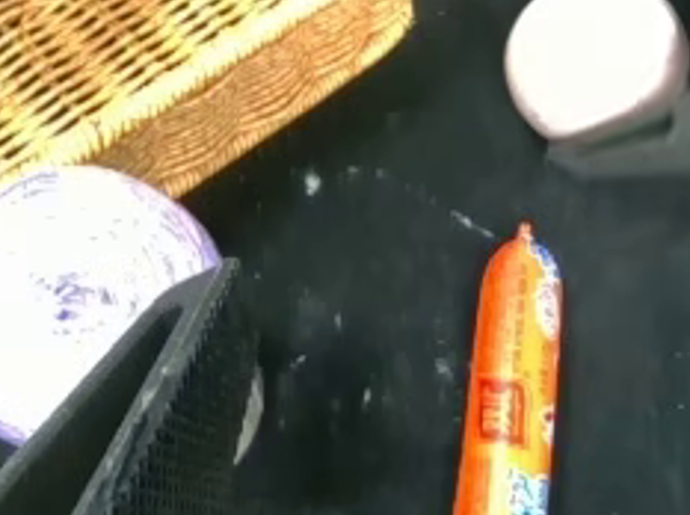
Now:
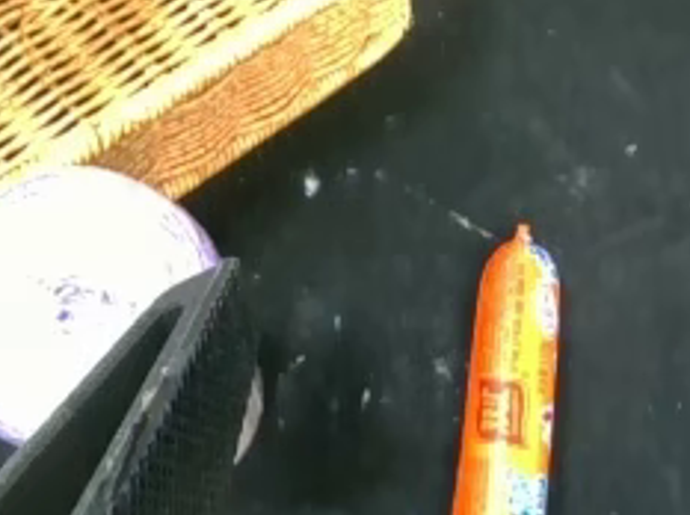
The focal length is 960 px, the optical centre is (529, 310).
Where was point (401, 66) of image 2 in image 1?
[402, 64]
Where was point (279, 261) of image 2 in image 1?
[280, 261]
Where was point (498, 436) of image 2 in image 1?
[500, 436]
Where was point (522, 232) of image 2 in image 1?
[524, 231]
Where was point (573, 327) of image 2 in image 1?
[574, 326]
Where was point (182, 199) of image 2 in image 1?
[182, 198]
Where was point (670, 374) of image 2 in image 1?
[672, 374]
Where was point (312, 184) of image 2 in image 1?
[313, 183]
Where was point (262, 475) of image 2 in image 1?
[262, 474]
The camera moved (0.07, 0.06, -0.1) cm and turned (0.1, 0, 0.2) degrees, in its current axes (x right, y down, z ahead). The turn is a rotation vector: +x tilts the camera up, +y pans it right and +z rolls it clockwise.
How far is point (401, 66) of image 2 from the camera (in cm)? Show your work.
Same point in image 1: (402, 64)
Lens distortion: small
With the camera's turn undone = (402, 64) rotated by (-0.1, 0, -0.2) degrees = (401, 66)
Disparity in x = 401 - 401 = 0 px, too small to triangulate
Depth by eye ≈ 36.9 cm
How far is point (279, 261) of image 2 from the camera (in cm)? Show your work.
Same point in image 1: (280, 261)
Lens distortion: small
With the camera's turn undone = (280, 261) rotated by (-0.1, 0, -0.2) degrees = (280, 264)
Disparity in y = 264 - 261 = 3 px, too small to triangulate
Depth by eye ≈ 33.5 cm
